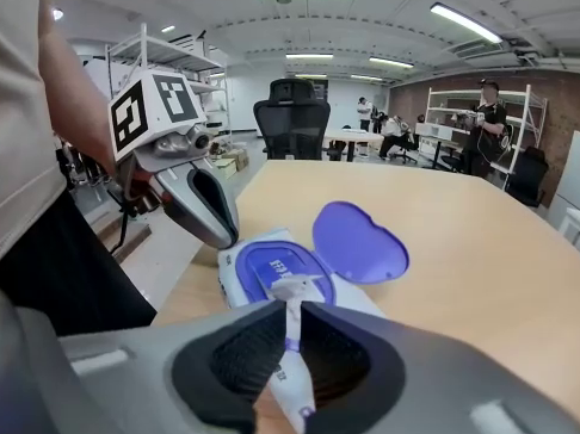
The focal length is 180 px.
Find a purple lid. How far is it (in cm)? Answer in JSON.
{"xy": [357, 248], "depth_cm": 18.3}
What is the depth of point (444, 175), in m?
0.611
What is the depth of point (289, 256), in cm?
17.9
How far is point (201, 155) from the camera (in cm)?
20.2
